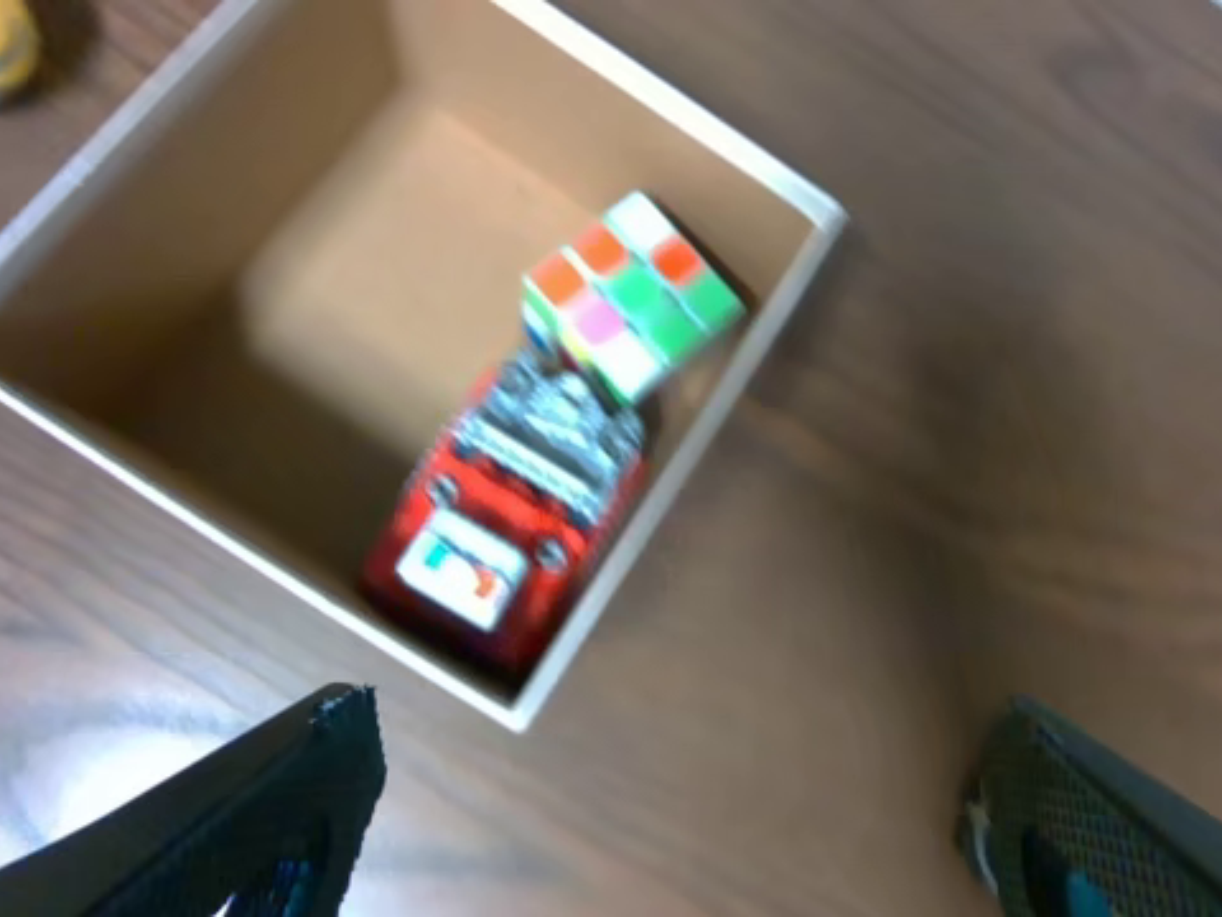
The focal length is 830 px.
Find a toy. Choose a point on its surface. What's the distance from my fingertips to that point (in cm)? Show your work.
Where the fingertips would meet: pixel (670, 758), depth ≈ 9.5 cm
Toy: pixel (625, 296), depth ≈ 28.9 cm
Ahead = object depth - fingertip depth = 28.9 - 9.5 = 19.4 cm
Right of the fingertips ≈ -1.6 cm
Down from the fingertips ≈ -9.0 cm
Distance = sqrt(ahead^2 + right^2 + down^2) = sqrt(19.4^2 + (-1.6)^2 + (-9.0)^2) = 21.4 cm
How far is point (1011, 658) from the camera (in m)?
0.352
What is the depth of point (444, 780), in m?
0.303
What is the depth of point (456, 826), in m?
0.301
